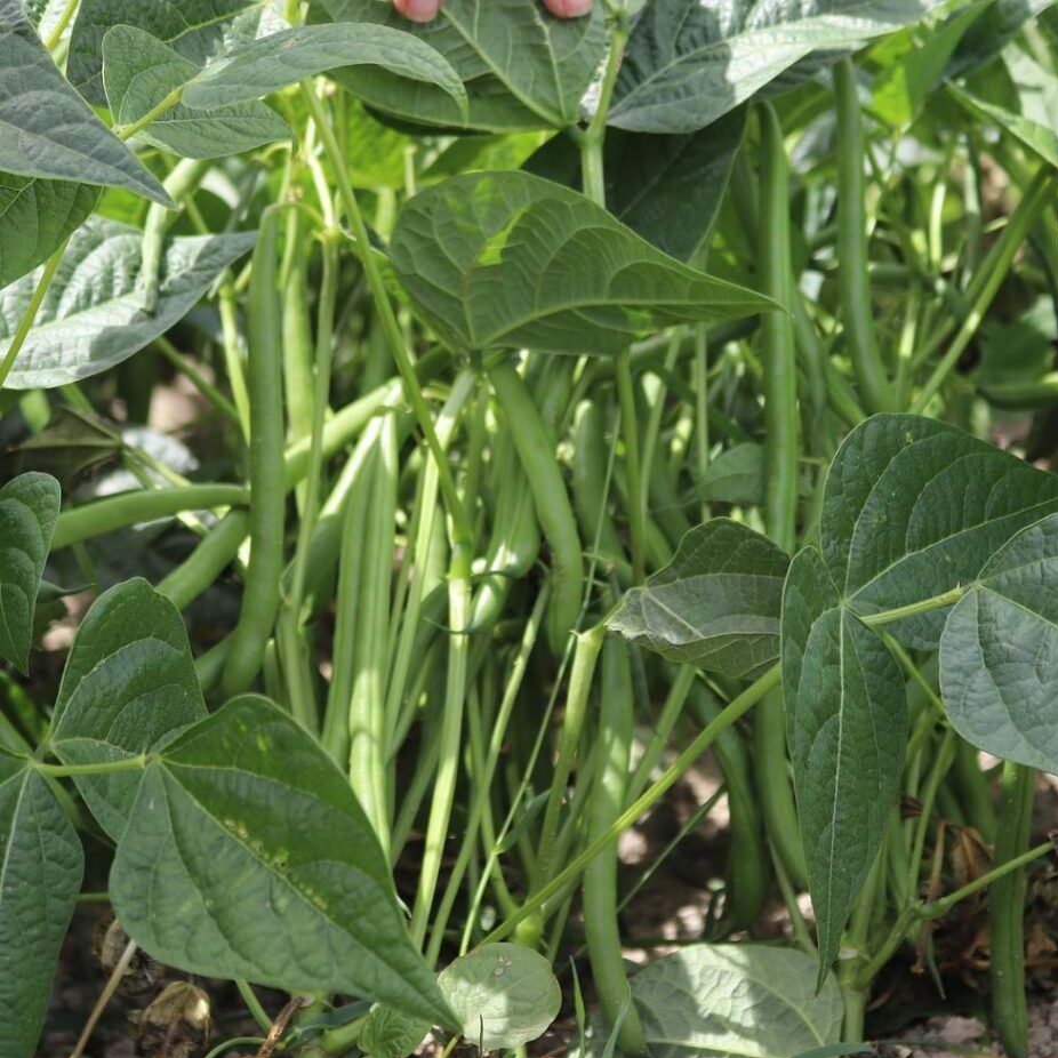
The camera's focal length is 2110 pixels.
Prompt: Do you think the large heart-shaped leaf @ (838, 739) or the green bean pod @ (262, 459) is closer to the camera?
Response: the large heart-shaped leaf

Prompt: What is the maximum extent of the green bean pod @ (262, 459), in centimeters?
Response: 13.5 centimeters

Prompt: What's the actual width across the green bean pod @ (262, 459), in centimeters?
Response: 1.0 centimeters

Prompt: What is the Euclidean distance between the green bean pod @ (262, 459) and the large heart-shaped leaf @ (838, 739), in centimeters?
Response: 19.0 centimeters

